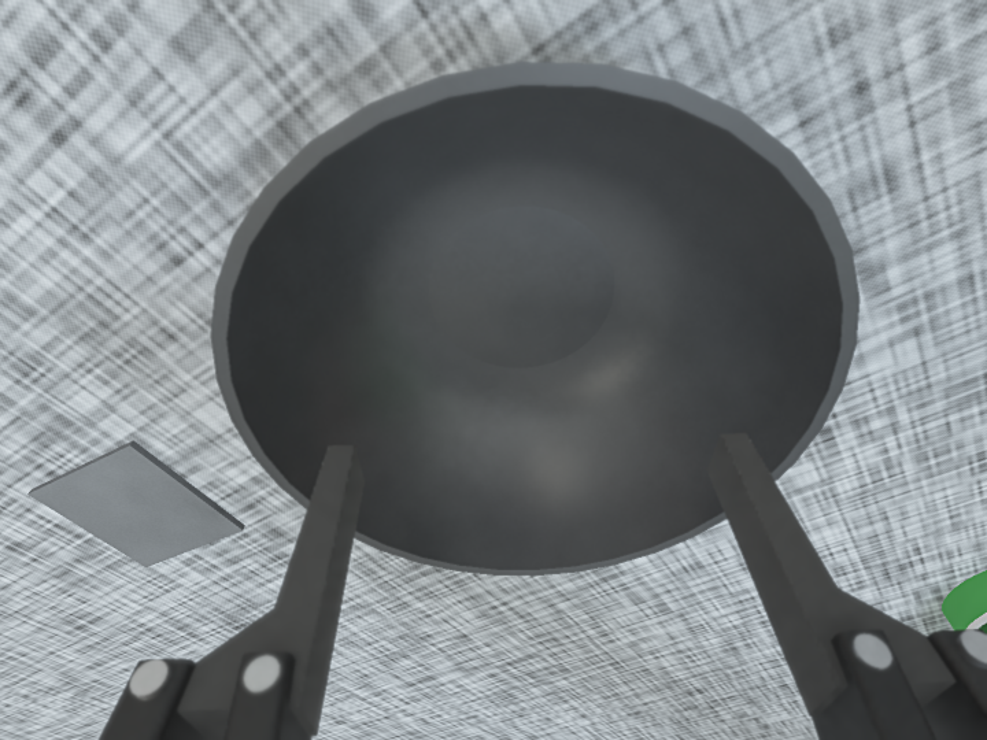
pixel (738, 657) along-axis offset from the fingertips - 0.05 metres
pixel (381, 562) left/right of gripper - left
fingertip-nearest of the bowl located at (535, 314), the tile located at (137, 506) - the bowl
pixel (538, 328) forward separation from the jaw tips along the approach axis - 0.06 metres
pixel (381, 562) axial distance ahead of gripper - 0.06 metres
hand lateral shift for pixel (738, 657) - right by 0.12 metres
